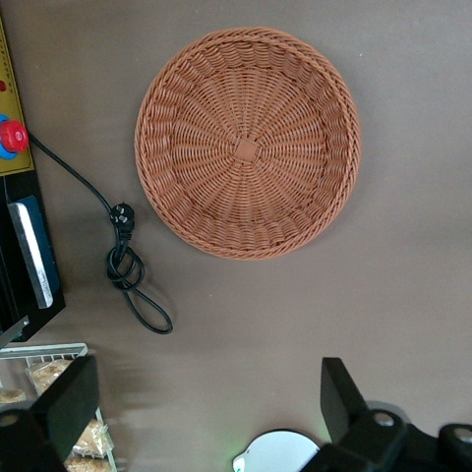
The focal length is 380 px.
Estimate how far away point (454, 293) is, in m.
0.583
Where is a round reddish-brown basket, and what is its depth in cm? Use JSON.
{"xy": [248, 132], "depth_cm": 52.1}
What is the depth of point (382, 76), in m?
0.500
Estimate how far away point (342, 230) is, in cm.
56.8
